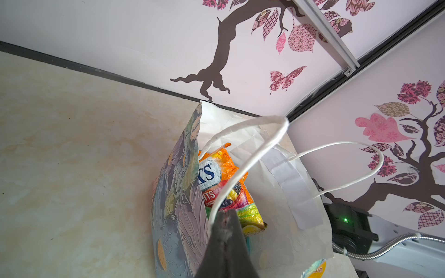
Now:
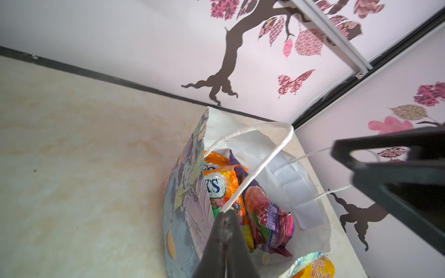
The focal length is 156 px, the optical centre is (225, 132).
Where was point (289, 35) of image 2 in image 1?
[283, 29]
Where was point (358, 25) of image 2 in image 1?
[349, 22]
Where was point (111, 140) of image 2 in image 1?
[91, 138]
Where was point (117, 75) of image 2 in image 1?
[98, 66]
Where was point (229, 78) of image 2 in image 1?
[220, 72]
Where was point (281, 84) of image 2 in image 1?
[273, 80]
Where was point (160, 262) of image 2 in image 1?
[150, 270]
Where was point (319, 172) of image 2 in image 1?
[308, 168]
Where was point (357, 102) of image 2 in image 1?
[345, 99]
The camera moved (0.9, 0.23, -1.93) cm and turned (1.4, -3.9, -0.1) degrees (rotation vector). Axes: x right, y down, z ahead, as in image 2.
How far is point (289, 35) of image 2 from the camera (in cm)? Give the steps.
Same point in image 1: (283, 29)
Lens distortion: small, but non-square pixels can throw off triangulation
Estimated depth ≈ 53.2 cm
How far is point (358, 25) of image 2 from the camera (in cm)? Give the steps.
Same point in image 1: (349, 22)
Lens distortion: small, but non-square pixels can throw off triangulation
Estimated depth ≈ 54.9 cm
